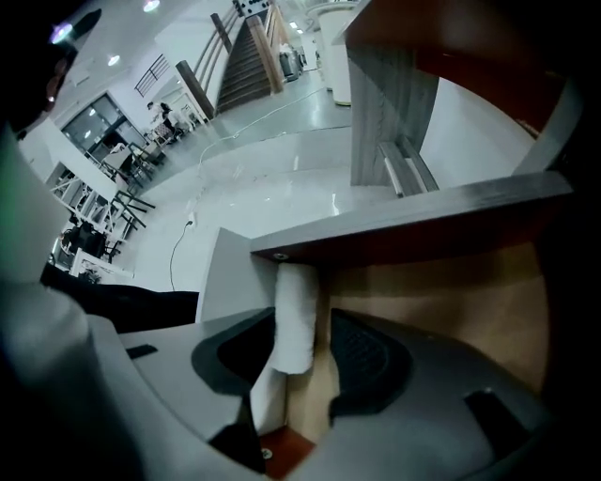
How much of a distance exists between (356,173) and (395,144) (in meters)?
0.27

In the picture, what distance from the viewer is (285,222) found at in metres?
0.84

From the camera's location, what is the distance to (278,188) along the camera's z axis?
97.7cm

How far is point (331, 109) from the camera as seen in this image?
860 mm

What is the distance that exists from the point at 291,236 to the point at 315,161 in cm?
101.1

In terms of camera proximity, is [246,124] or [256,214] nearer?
[256,214]

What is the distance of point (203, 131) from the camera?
5.124 ft

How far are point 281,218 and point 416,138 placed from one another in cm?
84.5

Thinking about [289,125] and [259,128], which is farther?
[259,128]

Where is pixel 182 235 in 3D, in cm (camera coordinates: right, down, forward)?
(-105.9, -3.9, 100.2)

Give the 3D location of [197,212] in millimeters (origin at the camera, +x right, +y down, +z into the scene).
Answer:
(-960, -242, 1078)

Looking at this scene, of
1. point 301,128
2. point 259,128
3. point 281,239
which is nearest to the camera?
point 281,239

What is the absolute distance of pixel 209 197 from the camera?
112.8 centimetres

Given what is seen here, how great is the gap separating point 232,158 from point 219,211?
1.406ft

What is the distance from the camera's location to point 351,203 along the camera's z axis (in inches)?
31.53

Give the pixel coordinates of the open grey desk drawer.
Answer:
(452, 302)

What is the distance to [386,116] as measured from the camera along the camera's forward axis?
436 mm

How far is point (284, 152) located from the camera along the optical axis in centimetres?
88.5
